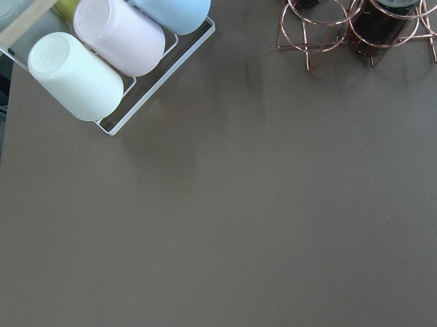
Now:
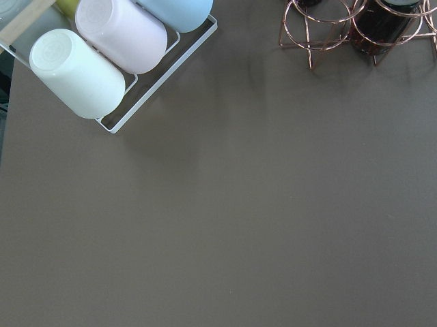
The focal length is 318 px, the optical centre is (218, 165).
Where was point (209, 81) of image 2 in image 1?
[208, 83]
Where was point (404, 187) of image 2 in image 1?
[402, 187]
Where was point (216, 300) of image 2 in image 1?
[214, 301]
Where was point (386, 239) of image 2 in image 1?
[384, 240]
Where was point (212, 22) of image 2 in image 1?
[209, 24]
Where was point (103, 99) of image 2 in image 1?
[101, 102]
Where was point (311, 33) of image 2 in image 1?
[308, 35]
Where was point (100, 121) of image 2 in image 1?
[98, 123]
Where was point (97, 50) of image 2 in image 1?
[96, 53]
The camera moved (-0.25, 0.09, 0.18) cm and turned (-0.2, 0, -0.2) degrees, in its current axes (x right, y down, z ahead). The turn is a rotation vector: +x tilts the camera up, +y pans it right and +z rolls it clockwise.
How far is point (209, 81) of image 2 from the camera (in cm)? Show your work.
In image 1: (208, 83)
Lens distortion: small
With the camera's turn undone = (208, 83) rotated by (0.2, 0, 0.2) degrees = (208, 82)
Disparity in x = 208 - 209 = -1 px, too small to triangulate
Depth ≈ 46.6 cm
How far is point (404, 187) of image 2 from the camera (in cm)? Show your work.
In image 1: (402, 187)
Lens distortion: small
With the camera's turn undone = (402, 187) rotated by (0.2, 0, 0.2) degrees = (402, 187)
Disparity in x = 402 - 404 = -2 px, too small to triangulate
Depth ≈ 42.1 cm
